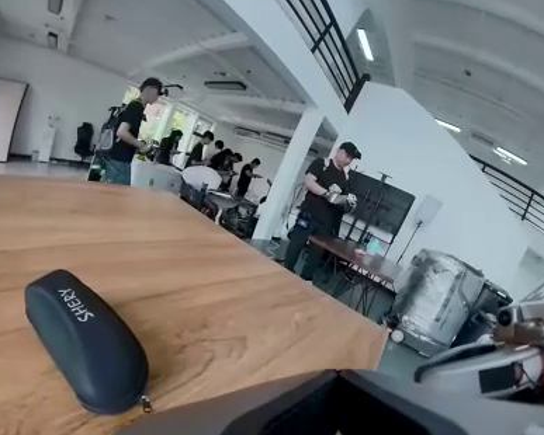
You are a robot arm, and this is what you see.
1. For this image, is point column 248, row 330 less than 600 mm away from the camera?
yep
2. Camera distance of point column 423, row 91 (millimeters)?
3563 mm
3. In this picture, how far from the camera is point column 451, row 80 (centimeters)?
303.3 cm
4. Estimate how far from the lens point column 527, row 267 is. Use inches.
75.1 in
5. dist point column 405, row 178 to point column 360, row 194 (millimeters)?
769 mm
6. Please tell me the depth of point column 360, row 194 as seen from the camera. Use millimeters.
3273 mm
